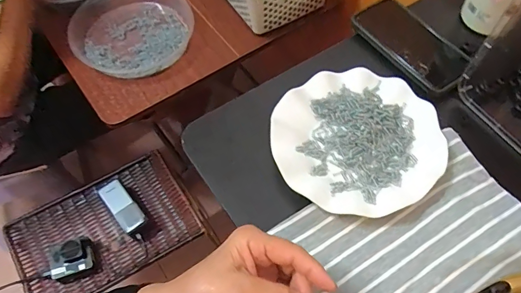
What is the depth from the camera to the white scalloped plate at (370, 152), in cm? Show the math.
Opposite edges: (270, 144), (448, 145)
True span parallel to the image plane: about 19.8 cm
Apparent span = sqrt((448 - 270)^2 + (145 - 144)^2) = 178 px
Focal length: about 380 px
Distance from the camera = focal length * true span / apparent span = 380 * 19.8 / 178 = 42.3 cm
